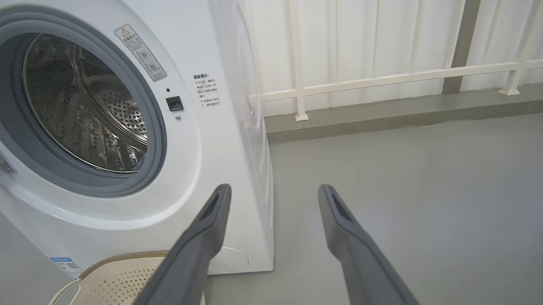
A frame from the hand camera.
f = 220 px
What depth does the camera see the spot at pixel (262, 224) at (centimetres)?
44.8 cm
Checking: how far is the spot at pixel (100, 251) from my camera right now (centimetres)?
49.7 cm
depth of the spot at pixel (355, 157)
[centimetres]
90.4 cm
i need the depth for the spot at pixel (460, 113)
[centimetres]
100.3 cm
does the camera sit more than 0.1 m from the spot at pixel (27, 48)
yes
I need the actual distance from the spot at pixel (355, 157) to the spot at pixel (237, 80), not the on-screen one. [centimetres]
68.5 cm
